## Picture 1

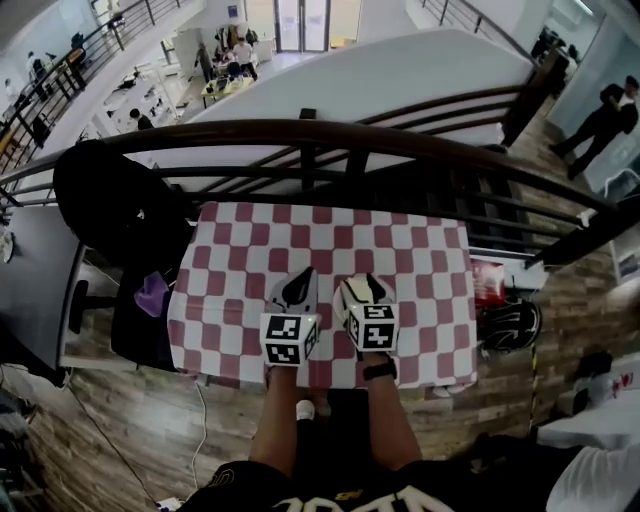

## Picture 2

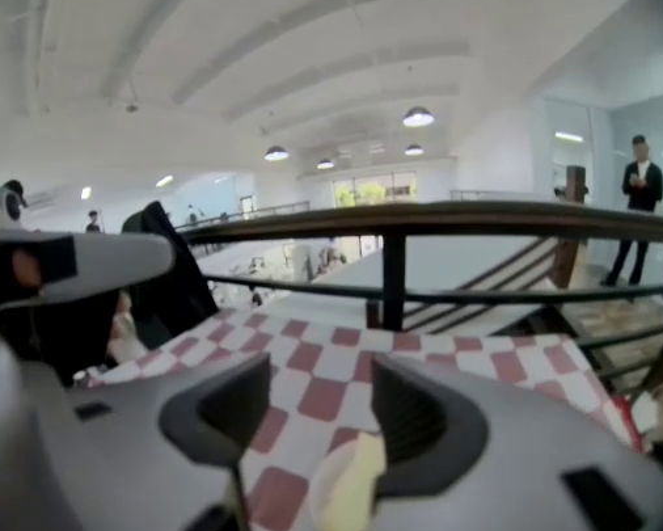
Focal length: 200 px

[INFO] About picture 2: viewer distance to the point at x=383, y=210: 0.398 m.
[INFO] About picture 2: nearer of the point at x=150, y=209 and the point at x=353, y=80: The point at x=150, y=209.
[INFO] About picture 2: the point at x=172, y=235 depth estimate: 0.498 m.
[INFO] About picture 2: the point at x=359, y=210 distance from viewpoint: 0.417 m.
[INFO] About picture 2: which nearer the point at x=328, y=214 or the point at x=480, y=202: The point at x=480, y=202.
